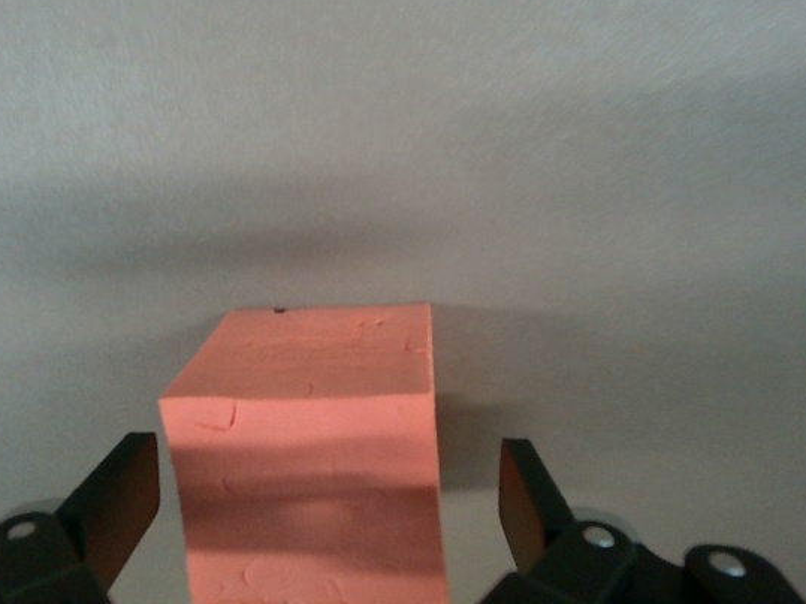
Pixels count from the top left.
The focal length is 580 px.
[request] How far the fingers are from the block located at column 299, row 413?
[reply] 54 millimeters.
